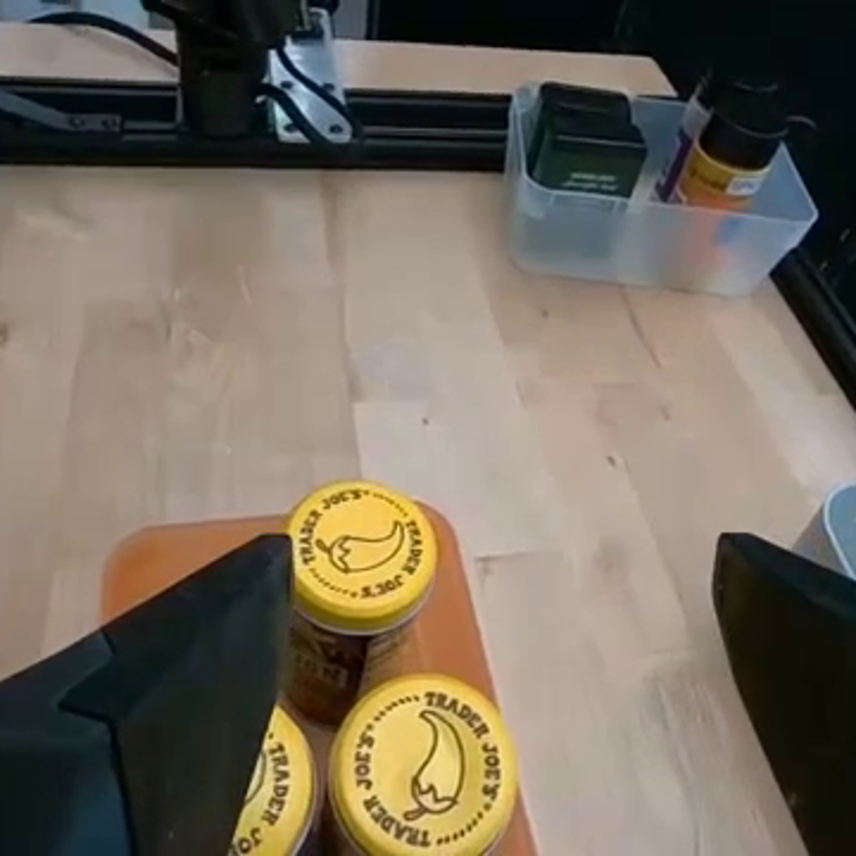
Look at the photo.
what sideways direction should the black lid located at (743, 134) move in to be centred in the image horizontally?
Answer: left
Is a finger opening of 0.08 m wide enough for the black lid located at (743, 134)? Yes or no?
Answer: Yes
